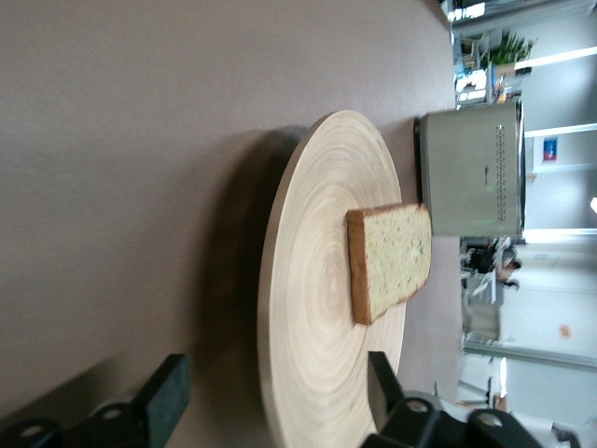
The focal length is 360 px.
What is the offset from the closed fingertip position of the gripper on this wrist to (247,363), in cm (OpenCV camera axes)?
(-2.5, 2.6, 7.0)

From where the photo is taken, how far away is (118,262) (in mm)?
157

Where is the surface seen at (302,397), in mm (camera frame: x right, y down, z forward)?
(1, 115, 245)

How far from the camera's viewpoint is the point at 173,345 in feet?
0.599

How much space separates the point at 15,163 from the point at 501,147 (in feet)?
2.196

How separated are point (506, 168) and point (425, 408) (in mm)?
619

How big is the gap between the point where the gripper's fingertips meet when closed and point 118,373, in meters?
0.070

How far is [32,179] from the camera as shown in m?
0.129

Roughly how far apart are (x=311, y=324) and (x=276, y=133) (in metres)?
0.143

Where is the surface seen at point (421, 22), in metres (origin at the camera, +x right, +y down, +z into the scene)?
(0.256, -0.438, 0.766)

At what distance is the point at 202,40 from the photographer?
203 millimetres

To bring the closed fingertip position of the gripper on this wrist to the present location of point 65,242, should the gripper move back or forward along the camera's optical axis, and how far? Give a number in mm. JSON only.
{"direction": "back", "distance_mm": 26}

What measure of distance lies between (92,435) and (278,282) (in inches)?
4.49

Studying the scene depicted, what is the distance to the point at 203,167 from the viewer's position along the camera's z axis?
0.202 m

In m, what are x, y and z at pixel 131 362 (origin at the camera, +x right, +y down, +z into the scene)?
(-0.077, 0.061, 0.162)

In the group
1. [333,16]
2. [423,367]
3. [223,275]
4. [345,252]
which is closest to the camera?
[223,275]

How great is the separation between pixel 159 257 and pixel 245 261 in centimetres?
6.7

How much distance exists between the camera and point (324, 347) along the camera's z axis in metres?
0.283

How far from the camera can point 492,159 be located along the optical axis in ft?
2.045

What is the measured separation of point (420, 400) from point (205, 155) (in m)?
0.161

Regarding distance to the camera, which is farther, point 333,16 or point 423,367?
point 423,367

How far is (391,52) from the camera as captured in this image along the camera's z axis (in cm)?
55.0

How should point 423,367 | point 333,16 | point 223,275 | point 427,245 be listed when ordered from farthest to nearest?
1. point 423,367
2. point 427,245
3. point 333,16
4. point 223,275

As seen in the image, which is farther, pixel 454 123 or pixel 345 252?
pixel 454 123

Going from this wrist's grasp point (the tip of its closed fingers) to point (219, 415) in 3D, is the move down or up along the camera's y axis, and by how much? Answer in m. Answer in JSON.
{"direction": "down", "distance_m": 0.048}

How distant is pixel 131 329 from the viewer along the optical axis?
0.532 feet

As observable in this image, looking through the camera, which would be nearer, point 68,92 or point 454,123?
point 68,92
